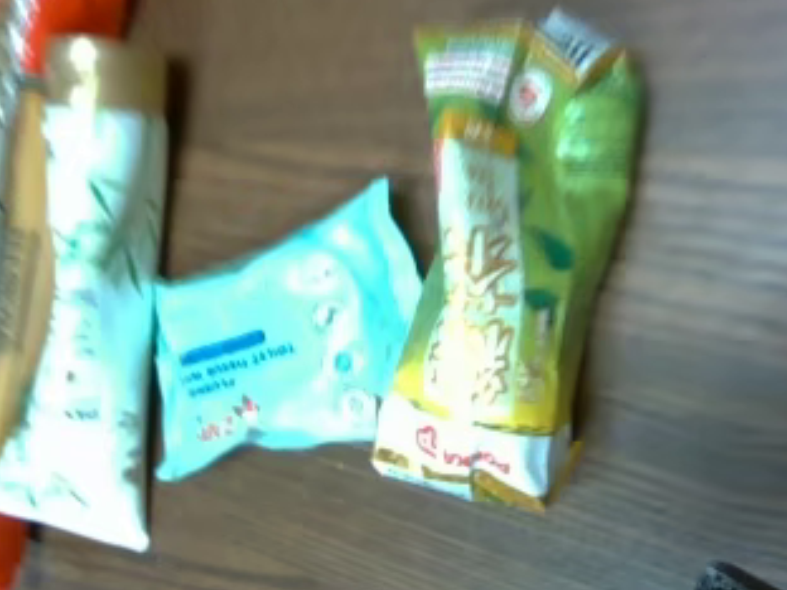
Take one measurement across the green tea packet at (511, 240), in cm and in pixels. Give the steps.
Actual size ≈ 13.0 cm
Edge pixels: (485, 501), (534, 27)
Size in pixels = √((534 - 485)² + (501 - 27)²) = 477 px
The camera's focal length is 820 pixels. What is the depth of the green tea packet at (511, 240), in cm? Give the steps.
Distance = focal length · actual size / size in pixels = 820 · 13.0 / 477 = 22.3 cm
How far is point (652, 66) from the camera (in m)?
0.23
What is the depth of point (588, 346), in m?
0.25
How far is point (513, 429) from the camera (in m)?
0.21
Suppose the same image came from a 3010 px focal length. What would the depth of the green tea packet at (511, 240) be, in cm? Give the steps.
Distance = focal length · actual size / size in pixels = 3010 · 13.0 / 477 = 82.0 cm
